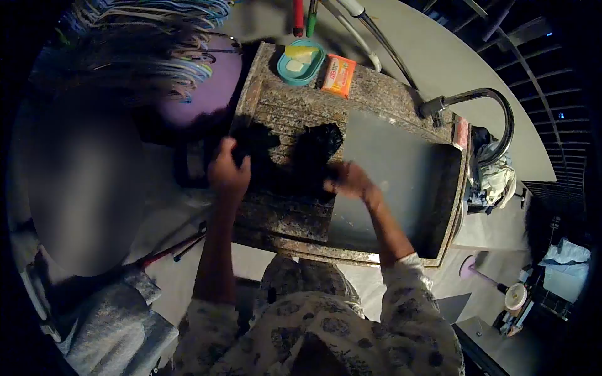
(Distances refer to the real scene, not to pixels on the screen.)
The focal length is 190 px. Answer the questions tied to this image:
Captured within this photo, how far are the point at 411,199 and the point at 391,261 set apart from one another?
42.9 centimetres

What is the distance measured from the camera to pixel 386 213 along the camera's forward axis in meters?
0.376

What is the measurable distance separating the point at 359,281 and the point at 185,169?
5.241 feet

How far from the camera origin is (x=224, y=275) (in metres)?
0.324

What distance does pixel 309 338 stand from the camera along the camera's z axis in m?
0.230

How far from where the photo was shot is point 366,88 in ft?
1.619

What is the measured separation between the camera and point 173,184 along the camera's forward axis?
563 millimetres

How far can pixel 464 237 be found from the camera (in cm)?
103.2

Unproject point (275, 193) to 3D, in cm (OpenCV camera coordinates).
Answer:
(-8.0, 1.0, 55.2)

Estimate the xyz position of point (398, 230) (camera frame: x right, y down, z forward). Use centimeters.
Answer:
(20.2, 8.5, 36.6)

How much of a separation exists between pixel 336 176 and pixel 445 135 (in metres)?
0.464

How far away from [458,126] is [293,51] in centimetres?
62.3

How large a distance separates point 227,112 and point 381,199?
0.496 m

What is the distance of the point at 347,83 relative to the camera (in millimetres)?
463

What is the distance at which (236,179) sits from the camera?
347 millimetres

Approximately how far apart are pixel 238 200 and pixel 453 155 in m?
0.833

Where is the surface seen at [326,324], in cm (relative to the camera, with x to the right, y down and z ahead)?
(3.8, 22.0, 25.9)

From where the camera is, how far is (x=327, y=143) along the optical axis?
0.582 metres
